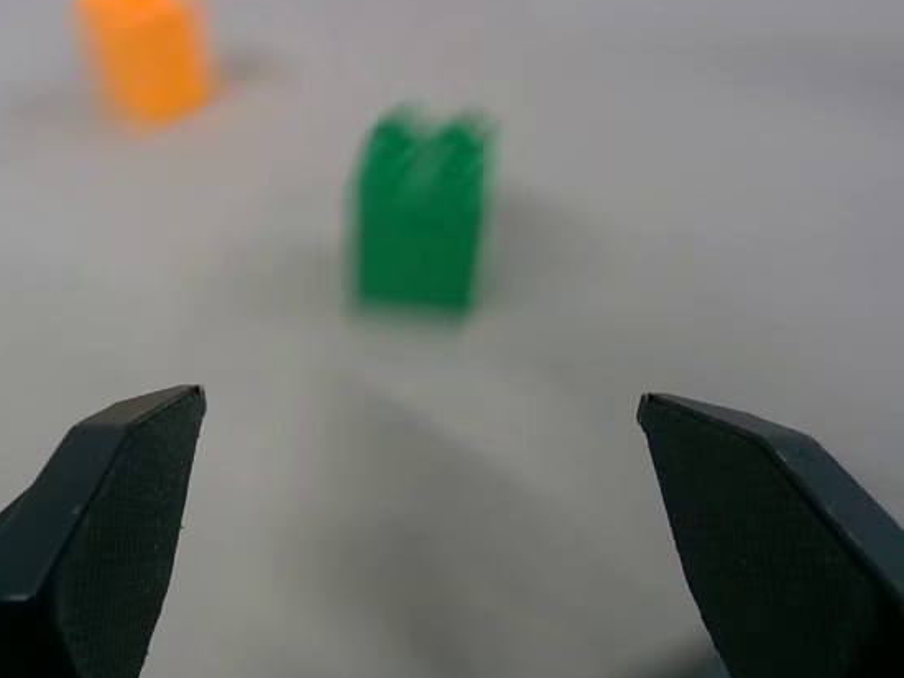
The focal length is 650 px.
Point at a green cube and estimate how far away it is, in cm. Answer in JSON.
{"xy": [419, 184], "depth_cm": 15.5}
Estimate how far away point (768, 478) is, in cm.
7.2
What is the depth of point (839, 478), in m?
0.069
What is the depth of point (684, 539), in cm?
8.8
